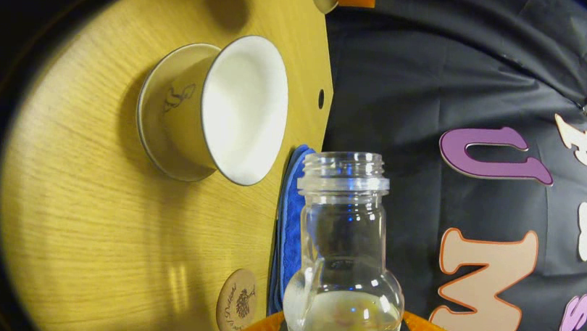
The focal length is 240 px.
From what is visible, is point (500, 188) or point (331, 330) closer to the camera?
point (331, 330)

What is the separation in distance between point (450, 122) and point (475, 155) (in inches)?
5.89

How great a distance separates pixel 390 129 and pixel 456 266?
472 millimetres

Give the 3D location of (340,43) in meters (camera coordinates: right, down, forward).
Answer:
(0.167, -0.634, 0.905)

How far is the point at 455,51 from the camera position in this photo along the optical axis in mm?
727

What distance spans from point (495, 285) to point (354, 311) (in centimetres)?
58.2

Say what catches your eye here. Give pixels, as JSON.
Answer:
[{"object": "teacup", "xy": [224, 112]}, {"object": "tipped water bottle", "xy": [343, 283]}]

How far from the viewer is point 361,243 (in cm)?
8.4

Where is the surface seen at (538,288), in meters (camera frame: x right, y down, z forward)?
(0.646, 0.342, 0.260)

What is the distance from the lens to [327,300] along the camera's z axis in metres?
0.077

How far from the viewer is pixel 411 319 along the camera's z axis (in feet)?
0.286

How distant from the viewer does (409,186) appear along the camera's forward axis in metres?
0.539

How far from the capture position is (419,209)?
0.500 m

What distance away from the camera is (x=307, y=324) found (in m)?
0.076

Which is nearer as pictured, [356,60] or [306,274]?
[306,274]

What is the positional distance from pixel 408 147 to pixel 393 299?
0.603 metres

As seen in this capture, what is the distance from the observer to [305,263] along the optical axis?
0.095 m

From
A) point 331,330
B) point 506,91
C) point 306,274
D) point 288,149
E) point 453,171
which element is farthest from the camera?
point 506,91
